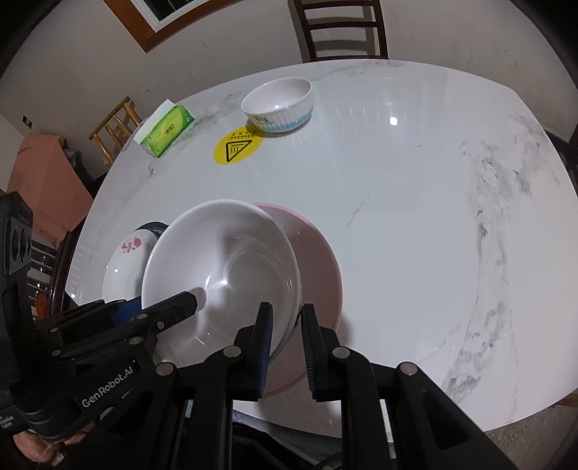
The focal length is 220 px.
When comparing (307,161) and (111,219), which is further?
(111,219)

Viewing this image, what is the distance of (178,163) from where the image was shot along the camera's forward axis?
39.1 centimetres

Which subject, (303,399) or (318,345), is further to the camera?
(303,399)

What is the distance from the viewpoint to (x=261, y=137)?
33.7 centimetres

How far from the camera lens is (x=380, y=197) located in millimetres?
236

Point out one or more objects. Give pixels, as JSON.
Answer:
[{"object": "pink bowl", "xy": [318, 268]}]

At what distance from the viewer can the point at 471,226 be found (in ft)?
0.613

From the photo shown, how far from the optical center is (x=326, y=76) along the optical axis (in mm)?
369

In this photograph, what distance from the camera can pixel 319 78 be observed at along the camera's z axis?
14.64 inches

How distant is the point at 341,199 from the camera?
24.9cm

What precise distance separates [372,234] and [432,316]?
4.21 inches

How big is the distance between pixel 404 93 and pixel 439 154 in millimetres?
169

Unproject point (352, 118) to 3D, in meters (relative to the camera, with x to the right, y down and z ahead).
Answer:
(0.107, -0.210, 0.296)

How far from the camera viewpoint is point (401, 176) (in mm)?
236

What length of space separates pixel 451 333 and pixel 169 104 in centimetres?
66.3

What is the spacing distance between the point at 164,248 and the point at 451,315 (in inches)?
10.25

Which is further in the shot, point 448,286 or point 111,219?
point 111,219

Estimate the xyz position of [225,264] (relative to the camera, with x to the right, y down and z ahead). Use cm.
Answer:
(-4.8, 1.2, 17.3)
